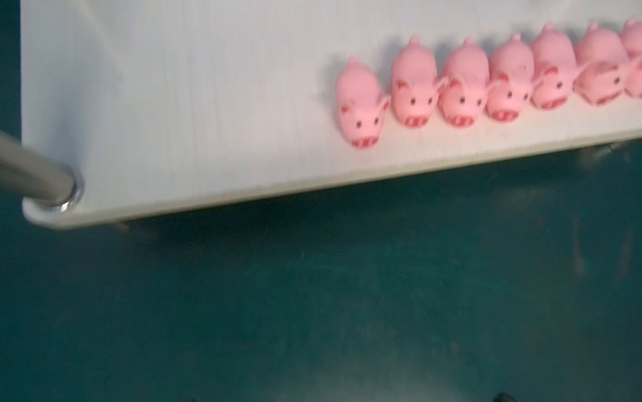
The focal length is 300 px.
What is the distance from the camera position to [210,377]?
23.1 cm

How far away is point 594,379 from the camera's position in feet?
0.732

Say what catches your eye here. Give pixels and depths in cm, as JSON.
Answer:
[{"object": "worktop", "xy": [339, 305], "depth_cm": 24.3}, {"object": "pigs", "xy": [508, 80], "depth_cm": 20.0}, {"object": "shelf", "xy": [198, 80], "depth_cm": 22.4}]

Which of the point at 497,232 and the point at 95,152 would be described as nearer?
the point at 95,152

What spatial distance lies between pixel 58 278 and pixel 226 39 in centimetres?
21.8

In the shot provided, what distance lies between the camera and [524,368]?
0.745 ft

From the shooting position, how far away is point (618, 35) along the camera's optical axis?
0.231 metres

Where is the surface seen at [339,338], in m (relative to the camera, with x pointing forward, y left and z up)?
(0.236, -0.016, -0.105)

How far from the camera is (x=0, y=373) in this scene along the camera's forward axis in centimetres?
23.5

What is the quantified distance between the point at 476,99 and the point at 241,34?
0.554 ft

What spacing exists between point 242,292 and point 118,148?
127 mm

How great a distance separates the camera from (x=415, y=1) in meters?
0.241

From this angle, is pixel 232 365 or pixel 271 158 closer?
pixel 271 158

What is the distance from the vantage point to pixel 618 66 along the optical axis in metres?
0.198

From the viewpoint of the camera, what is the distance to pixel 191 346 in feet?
0.779

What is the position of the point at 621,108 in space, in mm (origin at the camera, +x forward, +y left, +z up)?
(216, -224, 65)

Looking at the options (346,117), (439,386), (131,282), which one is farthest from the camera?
(131,282)
